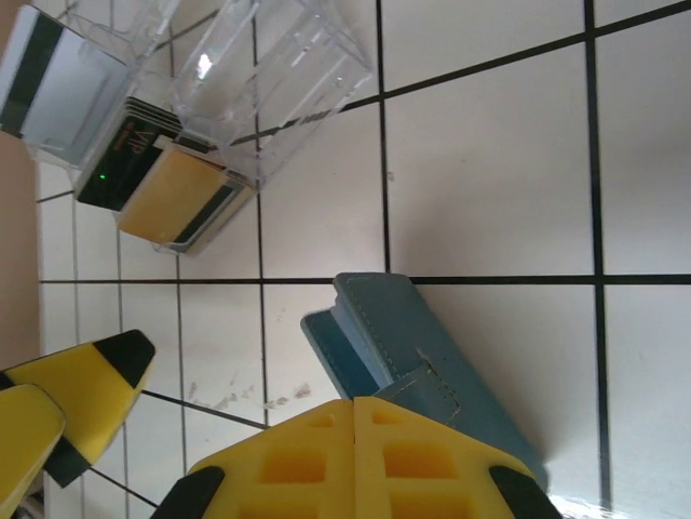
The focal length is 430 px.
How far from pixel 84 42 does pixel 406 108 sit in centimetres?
18.5

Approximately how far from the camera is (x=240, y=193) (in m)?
0.290

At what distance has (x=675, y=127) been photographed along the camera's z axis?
0.157m

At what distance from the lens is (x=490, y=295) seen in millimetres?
199

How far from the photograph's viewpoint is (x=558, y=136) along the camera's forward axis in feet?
0.591

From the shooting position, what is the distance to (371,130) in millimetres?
236

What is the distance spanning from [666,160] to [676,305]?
54 millimetres

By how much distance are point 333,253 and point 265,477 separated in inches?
7.38

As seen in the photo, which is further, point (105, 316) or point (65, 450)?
point (105, 316)

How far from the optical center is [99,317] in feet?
1.427

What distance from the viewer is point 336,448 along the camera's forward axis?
0.069m

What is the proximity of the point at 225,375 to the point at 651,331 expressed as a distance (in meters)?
0.263

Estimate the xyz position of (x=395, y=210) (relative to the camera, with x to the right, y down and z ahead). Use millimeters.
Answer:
(27, -29, 228)

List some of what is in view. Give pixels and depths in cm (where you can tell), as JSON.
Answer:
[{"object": "card holder", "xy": [400, 325], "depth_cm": 17.2}, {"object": "clear plastic box", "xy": [271, 76]}]

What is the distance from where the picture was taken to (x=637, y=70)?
163 mm

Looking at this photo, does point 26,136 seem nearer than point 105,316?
Yes

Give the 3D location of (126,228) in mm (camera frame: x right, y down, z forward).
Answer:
(-153, -25, 297)

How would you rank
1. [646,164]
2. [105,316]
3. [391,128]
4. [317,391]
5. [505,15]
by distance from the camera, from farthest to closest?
[105,316] > [317,391] > [391,128] > [505,15] > [646,164]
